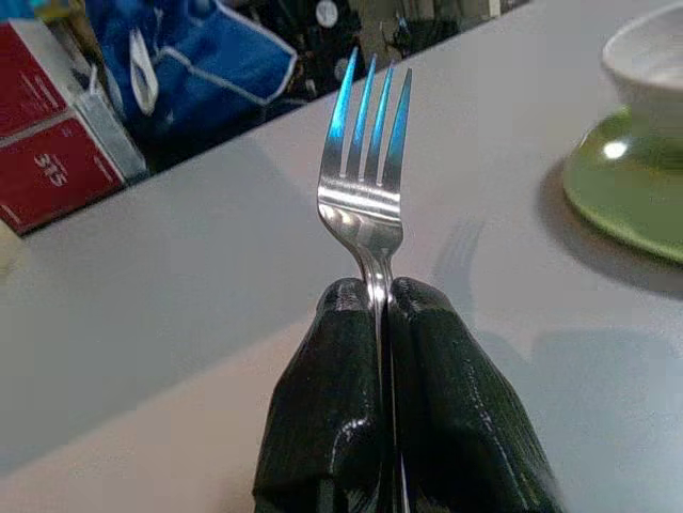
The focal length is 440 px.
Euclidean distance the point at x=112, y=433 to the silver fork seen at x=366, y=204: 211 mm
the silver fork seen at x=366, y=204 vs the point at x=657, y=309 nearer: the silver fork seen at x=366, y=204
the point at x=352, y=381 depth from viewpoint: 64 mm
the point at x=621, y=311/the point at x=238, y=327 closer to camera: the point at x=621, y=311
sensor-to-point at x=581, y=289 distance: 213 mm
the point at x=551, y=155 depth from viewpoint: 306 mm
line length the point at x=551, y=155 to the point at x=238, y=327: 247 mm
the point at x=112, y=433 distance to camera: 241 mm
